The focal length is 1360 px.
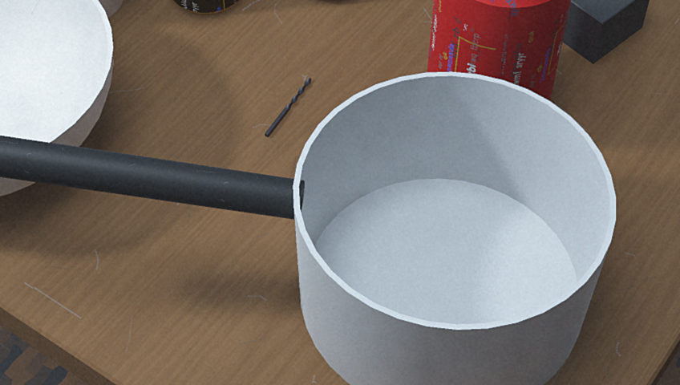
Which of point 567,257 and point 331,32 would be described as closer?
point 567,257

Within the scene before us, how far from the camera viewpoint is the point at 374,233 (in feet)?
2.667

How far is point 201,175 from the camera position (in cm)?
71.2

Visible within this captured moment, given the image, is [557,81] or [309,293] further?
[557,81]

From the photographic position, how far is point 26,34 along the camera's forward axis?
88.1cm

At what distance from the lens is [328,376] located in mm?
758

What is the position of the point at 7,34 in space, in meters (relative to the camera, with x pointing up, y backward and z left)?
(0.102, -0.883, 0.215)

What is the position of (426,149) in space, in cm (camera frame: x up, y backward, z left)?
(2.6, -81.7, -5.2)

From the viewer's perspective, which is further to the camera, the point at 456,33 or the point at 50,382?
the point at 50,382

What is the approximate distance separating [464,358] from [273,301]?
14.1cm

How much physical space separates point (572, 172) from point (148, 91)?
28.6cm

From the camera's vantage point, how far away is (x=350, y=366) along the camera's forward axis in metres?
0.739

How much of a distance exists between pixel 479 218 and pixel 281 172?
12.6 cm

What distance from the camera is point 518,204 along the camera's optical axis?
0.828m

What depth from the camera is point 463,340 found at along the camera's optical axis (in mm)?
676

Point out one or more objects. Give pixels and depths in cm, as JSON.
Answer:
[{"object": "pot", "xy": [411, 225], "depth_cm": 81.7}]

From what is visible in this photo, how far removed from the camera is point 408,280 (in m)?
0.793

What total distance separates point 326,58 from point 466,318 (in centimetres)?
22.0
